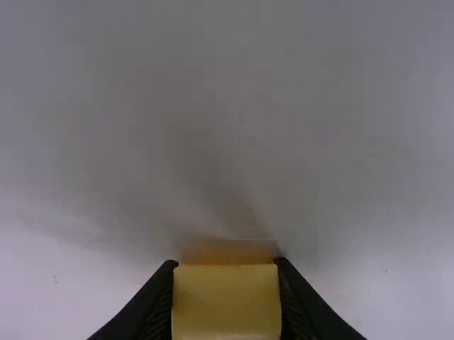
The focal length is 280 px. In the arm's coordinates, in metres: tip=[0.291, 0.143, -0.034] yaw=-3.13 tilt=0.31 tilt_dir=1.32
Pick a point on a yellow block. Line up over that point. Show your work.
Yellow block: at (227, 305)
Where the gripper would land: (231, 258)
Offset right in the picture ≈ 0.000 m
Offset up in the picture ≈ 0.008 m (as if seen from straight overhead; perspective puts the point's pixel below the landing spot)
Picture right, in the arm's axes = (cos(yaw), sin(yaw)) = (cos(-3.13), sin(-3.13)) = (-1.000, -0.012)
Picture up, in the arm's axes = (-sin(yaw), cos(yaw)) = (0.012, -1.000)
Move = offset right × picture right + offset up × picture up = 0.000 × (-1.000, -0.012) + 0.008 × (0.012, -1.000) = (0.000, -0.008) m
Target = tip + move = (0.291, 0.143) + (0.000, -0.008) = (0.291, 0.135) m
Distance to move = √(0.000² + (-0.008)²) = 0.008 m
Lined up to begin with (within 0.02 m)? 0.008 < 0.02, so yes
